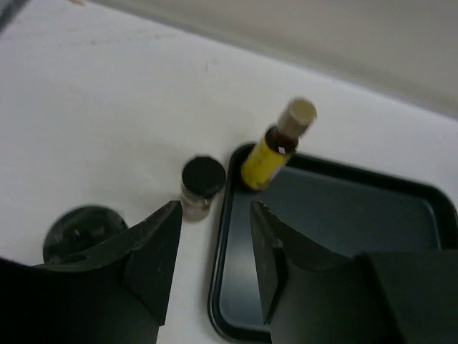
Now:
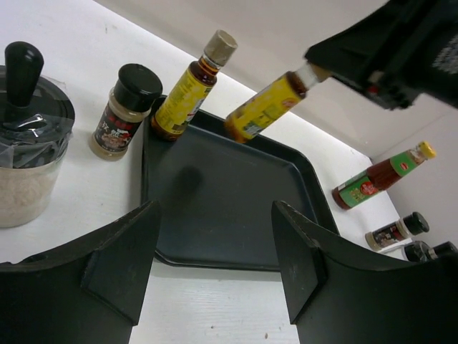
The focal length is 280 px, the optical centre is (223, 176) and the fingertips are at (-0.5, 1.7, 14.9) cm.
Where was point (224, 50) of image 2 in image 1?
[298, 126]
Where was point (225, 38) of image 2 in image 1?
[298, 113]
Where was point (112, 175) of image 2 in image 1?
[195, 235]
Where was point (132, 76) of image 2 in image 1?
[192, 178]
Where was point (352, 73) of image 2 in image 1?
out of view
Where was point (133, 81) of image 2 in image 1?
[193, 183]
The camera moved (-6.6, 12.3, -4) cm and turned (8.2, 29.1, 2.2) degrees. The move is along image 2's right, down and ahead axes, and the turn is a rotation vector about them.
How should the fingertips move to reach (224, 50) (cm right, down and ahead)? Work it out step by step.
Match in image 1: (298, 126)
Lens distortion: small
With the camera's turn undone = (298, 126) rotated by (-8.2, -29.1, -2.2) degrees = (151, 167)
Disparity in y = 167 - 50 = 117 px
Pixels from centre = 167 - 176 = -9 px
Depth = (focal length × move down - pixels from centre × move ahead) / disparity = (280 × 12.3 - (-9) × (-4)) / 117 = (3444 - 36) / 117 = 3408 / 117 = 29.1 cm
Right of the camera = (x - centre x) × depth / focal length = (224 - 223) × 29.1 / 280 = 0.1 cm
Down from the camera = (y - centre y) × depth / focal length = (50 - 176) × 29.1 / 280 = -13.1 cm
Offset = (right, down, depth) - fingertips = (0.1, -13.1, 29.1) - (-0.5, 1.7, 14.9) = (0.6, -14.8, 14.2) cm
If I closed now, would that point be between the fingertips? no
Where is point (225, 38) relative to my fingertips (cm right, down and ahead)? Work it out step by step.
Match in image 1: (298, 113)
Lens distortion: small
With the camera's turn undone = (298, 113) rotated by (-8.2, -29.1, -2.2) degrees = (151, 155)
Disparity in y = 155 - 38 = 117 px
Pixels from centre = 155 - 176 = -21 px
Depth = (focal length × move down - pixels from centre × move ahead) / disparity = (280 × 12.3 - (-21) × (-4)) / 117 = (3444 - 84) / 117 = 3360 / 117 = 28.7 cm
Right of the camera = (x - centre x) × depth / focal length = (225 - 223) × 28.7 / 280 = 0.2 cm
Down from the camera = (y - centre y) × depth / focal length = (38 - 176) × 28.7 / 280 = -14.1 cm
Offset = (right, down, depth) - fingertips = (0.2, -14.1, 28.7) - (-0.5, 1.7, 14.9) = (0.7, -15.8, 13.8) cm
If I closed now, would that point be between the fingertips? no
